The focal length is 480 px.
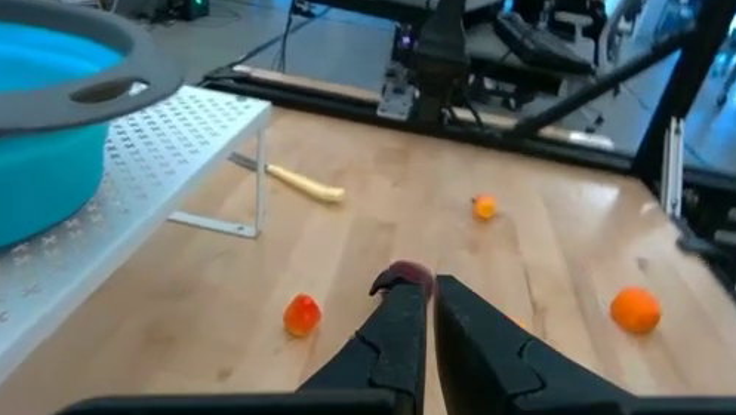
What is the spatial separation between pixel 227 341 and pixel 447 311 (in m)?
0.310

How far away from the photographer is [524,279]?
48.5 centimetres

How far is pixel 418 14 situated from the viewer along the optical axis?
45.15 inches

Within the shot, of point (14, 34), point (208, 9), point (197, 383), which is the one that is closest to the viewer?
point (14, 34)

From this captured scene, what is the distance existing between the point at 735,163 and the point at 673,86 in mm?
3349

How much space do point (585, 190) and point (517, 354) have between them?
27.44 inches

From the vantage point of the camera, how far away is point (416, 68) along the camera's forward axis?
2.468ft

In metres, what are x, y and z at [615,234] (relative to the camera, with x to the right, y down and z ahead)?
(0.312, 0.035, 0.593)

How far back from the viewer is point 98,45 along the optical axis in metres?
0.269

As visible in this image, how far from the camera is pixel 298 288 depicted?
425 millimetres

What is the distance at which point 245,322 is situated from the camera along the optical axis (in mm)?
382

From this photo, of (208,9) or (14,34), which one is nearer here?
(14,34)

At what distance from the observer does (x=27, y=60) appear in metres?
0.279

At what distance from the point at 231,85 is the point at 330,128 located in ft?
0.640

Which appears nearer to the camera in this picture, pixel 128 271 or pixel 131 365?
pixel 131 365

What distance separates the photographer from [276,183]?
0.580 metres

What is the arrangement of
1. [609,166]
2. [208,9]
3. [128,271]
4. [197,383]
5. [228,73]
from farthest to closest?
[208,9]
[228,73]
[609,166]
[128,271]
[197,383]

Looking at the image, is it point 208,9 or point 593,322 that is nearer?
point 593,322

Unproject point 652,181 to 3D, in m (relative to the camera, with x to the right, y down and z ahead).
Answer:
(0.456, -0.041, 0.751)

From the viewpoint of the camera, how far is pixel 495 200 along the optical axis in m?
0.625

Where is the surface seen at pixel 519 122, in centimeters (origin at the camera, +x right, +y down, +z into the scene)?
(24.5, -13.8, 77.0)

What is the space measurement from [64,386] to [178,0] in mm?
5261

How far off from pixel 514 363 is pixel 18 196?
0.202 meters
